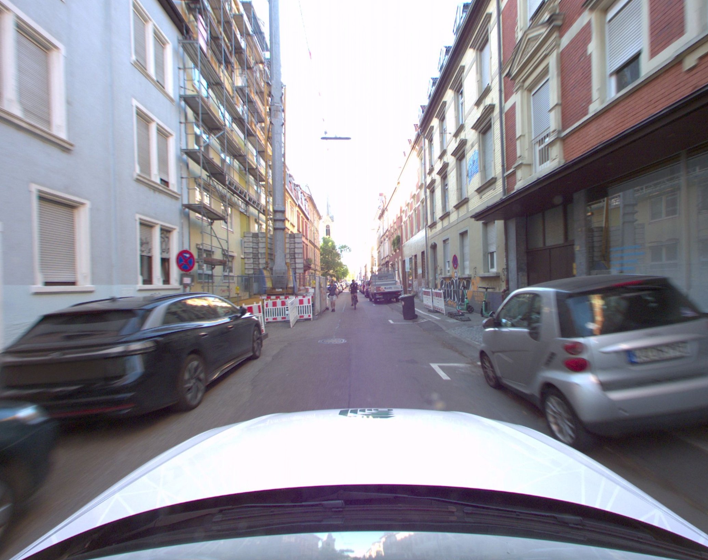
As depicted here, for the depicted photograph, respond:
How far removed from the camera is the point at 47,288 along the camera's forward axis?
727 cm

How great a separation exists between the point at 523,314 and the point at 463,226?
12707 mm

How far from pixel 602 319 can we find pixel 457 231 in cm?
1429

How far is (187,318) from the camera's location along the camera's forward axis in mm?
4801

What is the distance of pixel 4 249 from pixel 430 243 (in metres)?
20.3

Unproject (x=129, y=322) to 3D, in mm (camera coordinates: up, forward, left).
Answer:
(-472, 3836, 2556)

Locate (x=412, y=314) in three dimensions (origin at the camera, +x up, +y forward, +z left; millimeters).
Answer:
(-1473, 14192, -2533)

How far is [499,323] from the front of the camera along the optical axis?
4.56 m

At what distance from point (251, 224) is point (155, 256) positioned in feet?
36.9

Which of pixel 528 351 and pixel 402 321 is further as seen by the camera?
pixel 402 321

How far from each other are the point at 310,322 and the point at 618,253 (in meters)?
10.3

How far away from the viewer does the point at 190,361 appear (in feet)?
14.5

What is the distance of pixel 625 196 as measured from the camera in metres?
6.95

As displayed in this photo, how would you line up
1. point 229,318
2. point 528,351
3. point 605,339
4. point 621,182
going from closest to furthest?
point 605,339 < point 528,351 < point 229,318 < point 621,182

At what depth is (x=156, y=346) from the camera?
149 inches

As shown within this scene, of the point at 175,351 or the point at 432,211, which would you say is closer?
the point at 175,351

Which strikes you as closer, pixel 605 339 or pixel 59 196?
pixel 605 339

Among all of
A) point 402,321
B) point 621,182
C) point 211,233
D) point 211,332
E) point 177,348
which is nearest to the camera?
point 177,348

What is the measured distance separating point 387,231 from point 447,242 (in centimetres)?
3004

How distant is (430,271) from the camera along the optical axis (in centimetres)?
2283

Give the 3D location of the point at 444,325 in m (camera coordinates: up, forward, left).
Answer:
(-1.55, 11.35, -3.16)

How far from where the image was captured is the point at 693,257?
5590mm

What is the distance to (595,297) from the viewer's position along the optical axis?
10.1 ft
